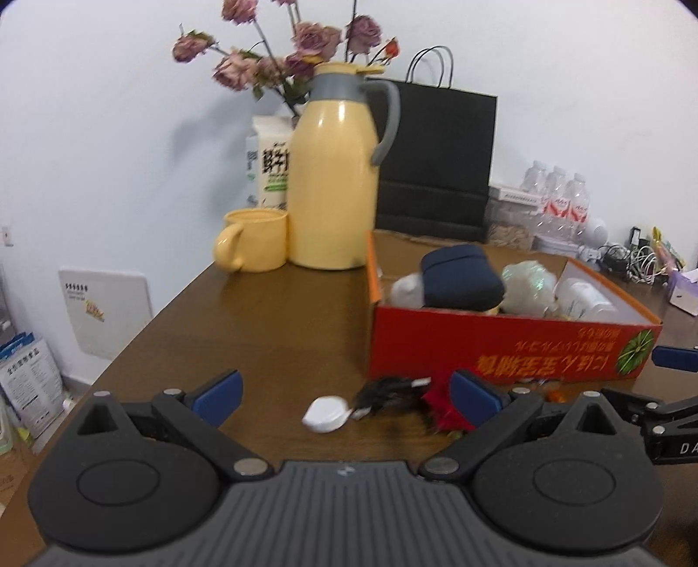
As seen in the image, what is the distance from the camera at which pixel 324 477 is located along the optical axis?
2.23 inches

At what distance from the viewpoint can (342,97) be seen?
406mm

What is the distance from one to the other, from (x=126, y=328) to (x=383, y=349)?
37.43 inches

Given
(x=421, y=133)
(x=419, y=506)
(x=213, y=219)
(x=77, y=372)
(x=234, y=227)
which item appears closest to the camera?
(x=419, y=506)

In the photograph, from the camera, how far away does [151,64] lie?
0.56 metres

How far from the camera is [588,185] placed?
64.5 cm

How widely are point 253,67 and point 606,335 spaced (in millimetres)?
578

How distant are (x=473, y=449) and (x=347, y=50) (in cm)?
56.6

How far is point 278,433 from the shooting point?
0.20 meters

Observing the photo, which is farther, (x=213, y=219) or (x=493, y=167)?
(x=213, y=219)

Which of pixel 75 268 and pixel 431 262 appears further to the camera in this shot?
pixel 75 268

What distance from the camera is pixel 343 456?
188mm

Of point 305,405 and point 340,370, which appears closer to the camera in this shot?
point 305,405

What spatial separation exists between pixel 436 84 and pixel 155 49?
0.69 metres

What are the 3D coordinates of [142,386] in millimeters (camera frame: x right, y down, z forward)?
(-168, 78, 222)

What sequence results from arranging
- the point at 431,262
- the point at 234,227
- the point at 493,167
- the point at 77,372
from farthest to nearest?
the point at 77,372, the point at 493,167, the point at 234,227, the point at 431,262

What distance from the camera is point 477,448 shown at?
0.07 metres

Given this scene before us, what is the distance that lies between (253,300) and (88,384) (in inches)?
46.25

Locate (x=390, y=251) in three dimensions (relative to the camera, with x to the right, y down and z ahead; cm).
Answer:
(5.9, -5.5, 44.4)

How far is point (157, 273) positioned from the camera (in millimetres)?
786

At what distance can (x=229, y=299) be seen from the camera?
0.38 meters

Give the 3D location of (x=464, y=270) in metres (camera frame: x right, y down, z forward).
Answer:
(0.103, -0.019, 0.276)

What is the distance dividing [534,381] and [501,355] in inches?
2.27
